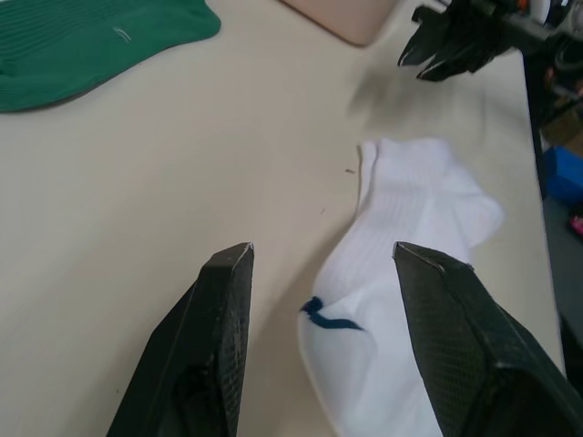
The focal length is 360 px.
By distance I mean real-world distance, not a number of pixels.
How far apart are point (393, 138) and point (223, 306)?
26.7cm

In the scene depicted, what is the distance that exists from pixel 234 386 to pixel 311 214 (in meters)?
0.151

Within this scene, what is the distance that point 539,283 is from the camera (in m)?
0.250

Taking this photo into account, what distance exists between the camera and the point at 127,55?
0.238 m

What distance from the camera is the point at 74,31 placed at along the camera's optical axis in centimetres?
23.2

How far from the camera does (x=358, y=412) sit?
0.471ft

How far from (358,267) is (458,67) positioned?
17.9 cm

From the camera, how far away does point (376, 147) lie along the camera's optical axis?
28.5cm

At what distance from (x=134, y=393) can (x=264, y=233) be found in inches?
5.55

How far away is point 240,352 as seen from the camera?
0.077 m

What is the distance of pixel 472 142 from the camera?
1.134 feet

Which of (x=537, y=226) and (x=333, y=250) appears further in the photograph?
(x=537, y=226)

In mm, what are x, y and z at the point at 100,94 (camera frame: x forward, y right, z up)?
(215, -114, 75)

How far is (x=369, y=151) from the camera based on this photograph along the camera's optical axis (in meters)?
0.275

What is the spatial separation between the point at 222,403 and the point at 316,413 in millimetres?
92

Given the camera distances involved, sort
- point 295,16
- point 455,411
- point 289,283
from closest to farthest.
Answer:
point 455,411
point 289,283
point 295,16

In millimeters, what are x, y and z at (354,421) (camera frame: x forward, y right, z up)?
(140, 25, -80)

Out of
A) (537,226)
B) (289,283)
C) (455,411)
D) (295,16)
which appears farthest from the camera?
(295,16)

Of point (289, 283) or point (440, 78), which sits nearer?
point (289, 283)

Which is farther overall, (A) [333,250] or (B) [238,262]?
(A) [333,250]

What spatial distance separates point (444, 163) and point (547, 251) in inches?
4.05

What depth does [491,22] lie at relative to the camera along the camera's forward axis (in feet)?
0.831

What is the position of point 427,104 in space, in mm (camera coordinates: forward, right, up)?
(364, 138, 116)
